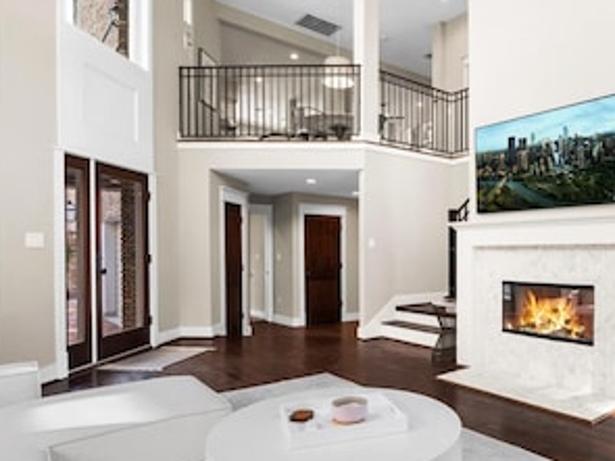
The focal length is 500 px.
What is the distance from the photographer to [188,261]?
7.19 m

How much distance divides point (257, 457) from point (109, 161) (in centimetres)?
464

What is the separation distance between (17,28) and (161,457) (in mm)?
3968

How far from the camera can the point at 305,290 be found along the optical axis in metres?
8.42

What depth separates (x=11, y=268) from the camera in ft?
16.2

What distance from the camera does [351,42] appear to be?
33.6ft

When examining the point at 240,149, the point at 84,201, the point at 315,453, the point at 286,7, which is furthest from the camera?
the point at 286,7

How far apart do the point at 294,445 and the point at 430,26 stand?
8.74 m

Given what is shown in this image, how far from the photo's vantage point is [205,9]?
875cm

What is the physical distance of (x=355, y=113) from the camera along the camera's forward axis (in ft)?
23.3

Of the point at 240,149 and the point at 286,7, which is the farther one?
the point at 286,7

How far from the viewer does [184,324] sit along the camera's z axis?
717cm

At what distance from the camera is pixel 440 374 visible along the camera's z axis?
473 cm

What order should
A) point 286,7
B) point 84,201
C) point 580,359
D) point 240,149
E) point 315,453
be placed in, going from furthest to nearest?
point 286,7
point 240,149
point 84,201
point 580,359
point 315,453

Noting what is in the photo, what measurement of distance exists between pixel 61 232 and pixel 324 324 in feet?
14.0

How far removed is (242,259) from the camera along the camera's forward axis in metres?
8.03

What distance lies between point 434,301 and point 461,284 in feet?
7.48

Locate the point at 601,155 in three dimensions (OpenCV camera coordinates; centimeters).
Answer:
(233, -60, 356)

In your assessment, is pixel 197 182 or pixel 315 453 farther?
pixel 197 182

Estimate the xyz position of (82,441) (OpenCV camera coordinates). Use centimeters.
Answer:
(-104, 103, 273)

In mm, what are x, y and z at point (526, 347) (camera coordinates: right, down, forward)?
(2057, 1089, 4290)

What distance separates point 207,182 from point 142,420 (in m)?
4.56
